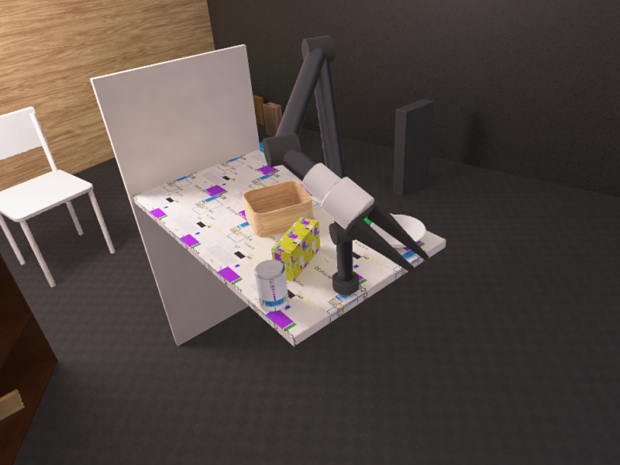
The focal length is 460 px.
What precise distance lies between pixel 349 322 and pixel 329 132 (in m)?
1.360

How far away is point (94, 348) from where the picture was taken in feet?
7.126

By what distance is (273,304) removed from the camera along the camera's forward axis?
44.16 inches

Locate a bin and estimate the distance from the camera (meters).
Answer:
(275, 201), 1.565 meters

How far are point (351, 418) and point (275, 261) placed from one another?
3.084ft

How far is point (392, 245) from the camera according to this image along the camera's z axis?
1.285m

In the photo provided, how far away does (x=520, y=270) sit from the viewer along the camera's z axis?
2436 mm

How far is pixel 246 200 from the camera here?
145.5 cm

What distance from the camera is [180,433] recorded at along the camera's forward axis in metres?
1.765

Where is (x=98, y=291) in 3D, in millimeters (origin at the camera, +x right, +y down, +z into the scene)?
(-1159, 321, 2533)

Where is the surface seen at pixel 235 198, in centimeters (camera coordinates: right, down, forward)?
(-26.7, -12.3, 164.8)

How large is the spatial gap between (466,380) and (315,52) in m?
1.486

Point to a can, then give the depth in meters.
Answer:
(271, 285), 1.090 meters

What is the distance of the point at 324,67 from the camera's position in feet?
3.183

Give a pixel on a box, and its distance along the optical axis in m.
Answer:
(297,247), 1.211 m

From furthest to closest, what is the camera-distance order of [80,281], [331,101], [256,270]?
[80,281]
[256,270]
[331,101]

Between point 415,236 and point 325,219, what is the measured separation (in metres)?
0.293

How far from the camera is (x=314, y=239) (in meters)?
1.297

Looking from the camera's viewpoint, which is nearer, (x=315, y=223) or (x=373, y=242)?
(x=373, y=242)

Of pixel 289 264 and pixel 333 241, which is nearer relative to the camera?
pixel 333 241
